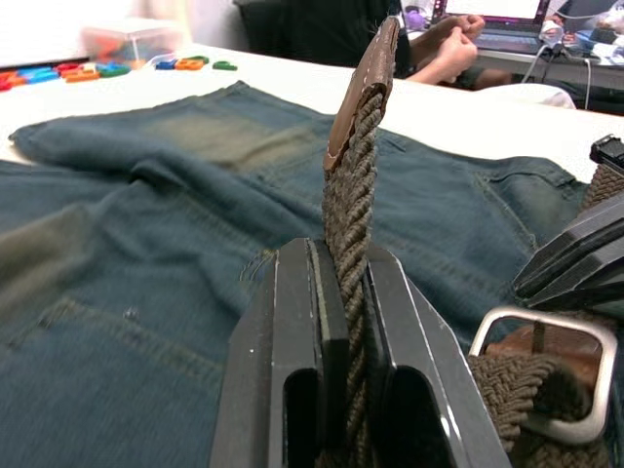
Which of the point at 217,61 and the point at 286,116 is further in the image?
the point at 217,61

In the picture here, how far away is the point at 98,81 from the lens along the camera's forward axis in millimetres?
564

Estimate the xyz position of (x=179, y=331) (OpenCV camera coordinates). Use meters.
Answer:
(-0.063, 0.048, 0.183)

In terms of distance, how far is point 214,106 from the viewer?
46.2 cm

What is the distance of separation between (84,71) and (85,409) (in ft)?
1.954

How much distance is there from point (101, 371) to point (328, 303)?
0.478 ft

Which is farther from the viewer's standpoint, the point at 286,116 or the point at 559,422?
the point at 286,116

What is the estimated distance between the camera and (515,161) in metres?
0.323

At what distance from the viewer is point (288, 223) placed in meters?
0.246

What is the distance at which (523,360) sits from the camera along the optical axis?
98 millimetres

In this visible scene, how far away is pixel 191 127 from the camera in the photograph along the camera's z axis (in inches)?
15.78

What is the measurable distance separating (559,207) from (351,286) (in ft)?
0.860

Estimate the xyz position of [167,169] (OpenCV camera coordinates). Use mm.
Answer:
(-100, -44, 267)

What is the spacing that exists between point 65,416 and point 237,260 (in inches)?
4.23

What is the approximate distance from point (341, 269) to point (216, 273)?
157mm

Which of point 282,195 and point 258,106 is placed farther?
point 258,106

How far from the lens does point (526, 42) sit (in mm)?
1030

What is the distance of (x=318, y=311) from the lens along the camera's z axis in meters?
0.065

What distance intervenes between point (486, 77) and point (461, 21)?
0.177m

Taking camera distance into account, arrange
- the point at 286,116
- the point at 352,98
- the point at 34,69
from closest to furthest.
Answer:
1. the point at 352,98
2. the point at 286,116
3. the point at 34,69

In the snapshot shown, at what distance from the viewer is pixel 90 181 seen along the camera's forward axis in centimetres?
28.7

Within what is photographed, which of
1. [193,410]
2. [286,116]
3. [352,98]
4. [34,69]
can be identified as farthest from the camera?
[34,69]

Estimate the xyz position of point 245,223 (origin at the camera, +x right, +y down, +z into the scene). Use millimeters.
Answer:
(-42, -6, 244)
